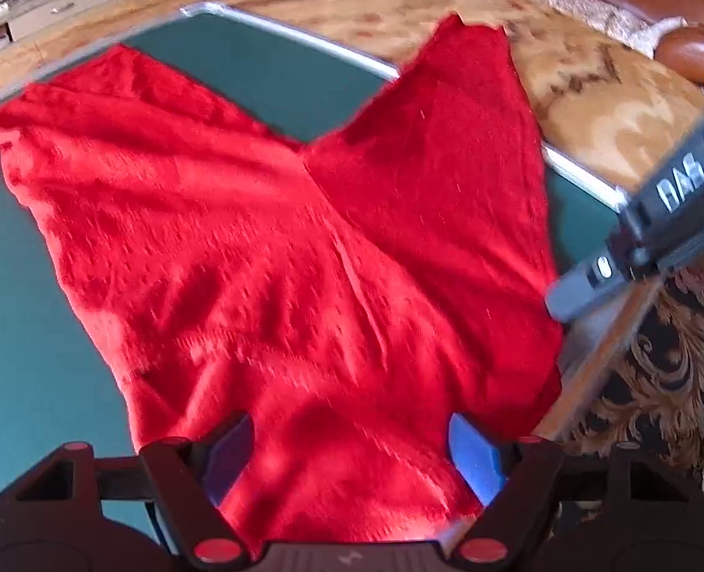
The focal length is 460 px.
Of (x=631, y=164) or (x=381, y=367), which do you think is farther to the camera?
(x=631, y=164)

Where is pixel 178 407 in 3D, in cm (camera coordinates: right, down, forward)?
(-7.3, 5.0, 17.5)

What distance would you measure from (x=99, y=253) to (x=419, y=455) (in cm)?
19.5

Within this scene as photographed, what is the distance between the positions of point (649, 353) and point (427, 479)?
0.902 meters

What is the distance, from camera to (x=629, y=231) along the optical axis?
15.4 centimetres

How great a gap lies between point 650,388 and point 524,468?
2.996ft

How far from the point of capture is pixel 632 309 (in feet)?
0.770

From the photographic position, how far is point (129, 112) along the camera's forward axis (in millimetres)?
326

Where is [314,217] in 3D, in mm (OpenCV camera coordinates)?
(-21, -38, 248)

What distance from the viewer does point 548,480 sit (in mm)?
76

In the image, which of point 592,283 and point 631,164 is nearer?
point 592,283

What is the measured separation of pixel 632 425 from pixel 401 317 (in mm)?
776

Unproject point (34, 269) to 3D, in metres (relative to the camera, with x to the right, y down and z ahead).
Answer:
(-0.194, -0.012, 0.227)

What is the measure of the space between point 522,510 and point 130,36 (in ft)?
2.055

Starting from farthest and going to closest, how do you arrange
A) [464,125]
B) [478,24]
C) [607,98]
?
1. [478,24]
2. [607,98]
3. [464,125]

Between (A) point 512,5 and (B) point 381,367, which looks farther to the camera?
(A) point 512,5

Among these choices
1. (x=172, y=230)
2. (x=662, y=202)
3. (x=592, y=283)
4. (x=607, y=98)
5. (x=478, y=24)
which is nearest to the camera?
(x=662, y=202)

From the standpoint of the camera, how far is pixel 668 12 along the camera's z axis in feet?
3.754

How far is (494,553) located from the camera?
0.184ft

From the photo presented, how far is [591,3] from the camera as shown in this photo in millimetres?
1148

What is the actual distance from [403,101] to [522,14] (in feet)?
1.681

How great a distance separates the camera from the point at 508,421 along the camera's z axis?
184 mm

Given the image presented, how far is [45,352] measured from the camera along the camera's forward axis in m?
0.194
